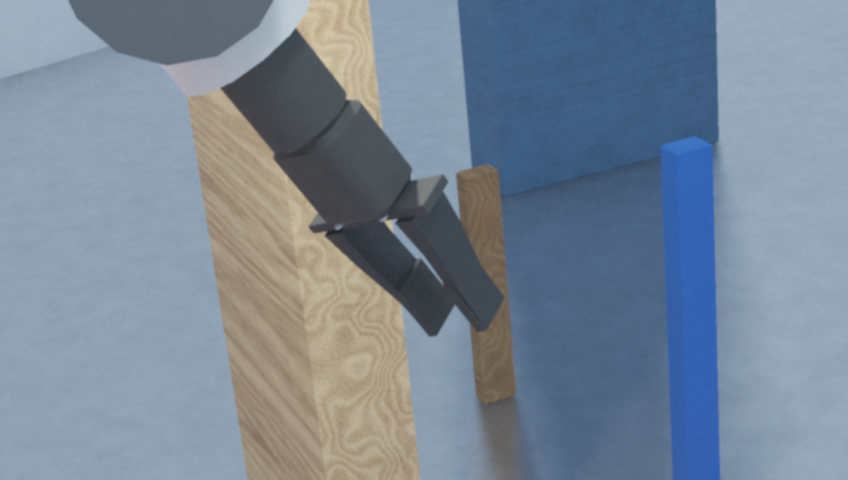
Operator: What depth does the camera see the spot at pixel <402, 126> at?
Robot: 13.1 ft
Operator: Let me know the depth of the spot at pixel <703, 66>.
Robot: 11.7 ft
Operator: What's the camera's distance to the spot at pixel <51, 433>?
Robot: 8.7 ft
